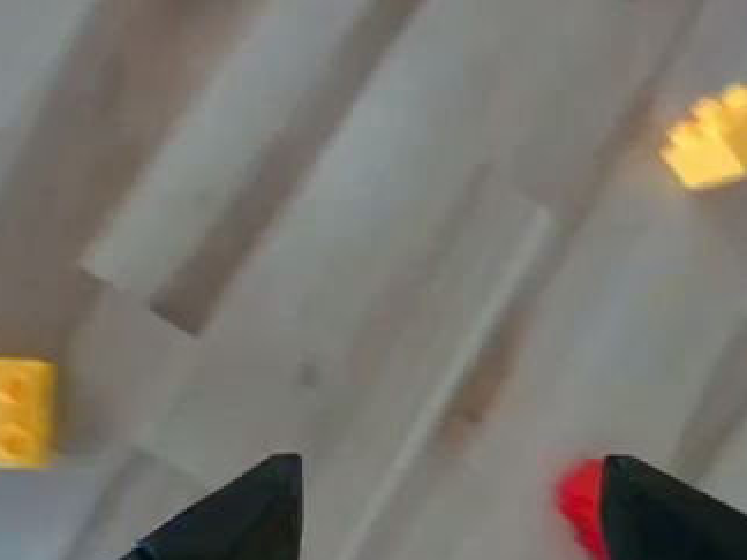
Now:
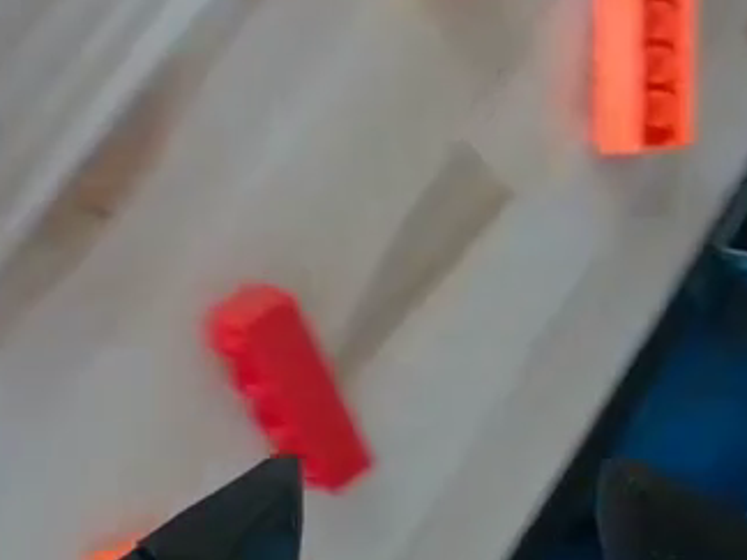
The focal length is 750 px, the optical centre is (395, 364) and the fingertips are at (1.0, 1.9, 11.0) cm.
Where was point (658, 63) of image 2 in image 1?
out of view
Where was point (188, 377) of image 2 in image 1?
[542, 540]
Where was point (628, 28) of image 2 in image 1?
out of view
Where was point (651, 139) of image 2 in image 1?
out of view
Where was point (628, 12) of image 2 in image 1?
out of view
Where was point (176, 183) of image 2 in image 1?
[525, 386]
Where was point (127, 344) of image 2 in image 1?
[497, 517]
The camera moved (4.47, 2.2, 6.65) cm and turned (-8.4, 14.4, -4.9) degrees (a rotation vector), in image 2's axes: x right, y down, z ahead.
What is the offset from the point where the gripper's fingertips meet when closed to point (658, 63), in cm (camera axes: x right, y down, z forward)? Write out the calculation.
Same point in image 1: out of view, so can't triangulate
Depth ≈ 28.7 cm
Right of the camera ≈ 10.2 cm
Down from the camera ≈ -11.6 cm
Offset = (right, down, depth) − fingertips = (10.2, -11.6, 28.7) − (1.0, 1.9, 11.0) = (9.2, -13.5, 17.7) cm
Between the fingers? no
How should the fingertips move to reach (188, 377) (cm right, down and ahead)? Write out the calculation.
Same point in image 1: (542, 540)
Lens distortion: small
Without the rotation = (542, 540) rotated by (8.4, -14.4, 4.9) degrees = (340, 428)
Disparity in x = 340 − 188 = 152 px
Pixels from centre = 340 − 395 = -55 px
Depth = (focal length × move right − pixels from centre × move ahead) / disparity = (750 × 4.47 − (-55) × 6.65) / 152 = (3352.5 − (-365.75)) / 152 = 3718.25 / 152 = 24.5 cm
Right of the camera = (x − centre x) × depth / focal length = (188 − 395) × 24.5 / 750 = -6.8 cm
Down from the camera = (y − centre y) × depth / focal length = (377 − 364) × 24.5 / 750 = 0.4 cm
Offset = (right, down, depth) − fingertips = (-6.8, 0.4, 24.5) − (1.0, 1.9, 11.0) = (-7.8, -1.5, 13.5) cm
Between the fingers? no
